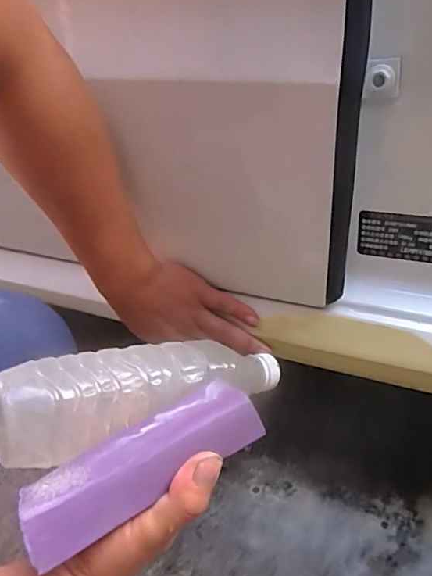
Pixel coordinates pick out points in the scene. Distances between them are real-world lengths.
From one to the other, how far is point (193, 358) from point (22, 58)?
22.6 cm

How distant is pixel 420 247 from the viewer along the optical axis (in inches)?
16.90

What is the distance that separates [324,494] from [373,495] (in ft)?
0.198

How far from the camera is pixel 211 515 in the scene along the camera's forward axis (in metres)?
0.605

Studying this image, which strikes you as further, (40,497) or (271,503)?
(271,503)

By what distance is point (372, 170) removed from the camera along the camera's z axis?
1.941 feet

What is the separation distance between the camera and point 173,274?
0.480 metres

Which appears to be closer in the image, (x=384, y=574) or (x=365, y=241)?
(x=365, y=241)

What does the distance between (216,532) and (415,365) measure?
33.0cm

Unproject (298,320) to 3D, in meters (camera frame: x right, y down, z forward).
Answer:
(0.078, 0.032, 0.471)

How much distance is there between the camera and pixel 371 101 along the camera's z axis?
0.384 meters

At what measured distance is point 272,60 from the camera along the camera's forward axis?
33.2cm

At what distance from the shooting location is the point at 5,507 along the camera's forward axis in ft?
2.171

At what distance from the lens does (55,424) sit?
0.302 metres

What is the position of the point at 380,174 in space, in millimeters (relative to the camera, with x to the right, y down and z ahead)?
(195, -134, 589)

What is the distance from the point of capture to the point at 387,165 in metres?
0.580

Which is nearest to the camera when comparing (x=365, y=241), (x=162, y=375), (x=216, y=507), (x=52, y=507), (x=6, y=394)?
(x=52, y=507)

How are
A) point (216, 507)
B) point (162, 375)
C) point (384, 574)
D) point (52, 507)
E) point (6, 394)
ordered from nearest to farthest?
point (52, 507) < point (6, 394) < point (162, 375) < point (384, 574) < point (216, 507)

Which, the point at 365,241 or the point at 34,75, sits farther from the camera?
the point at 365,241

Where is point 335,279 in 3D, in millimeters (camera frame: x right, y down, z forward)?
(106, -7, 436)

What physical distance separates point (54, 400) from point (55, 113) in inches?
7.57

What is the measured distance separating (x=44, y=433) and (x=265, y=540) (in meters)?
0.381
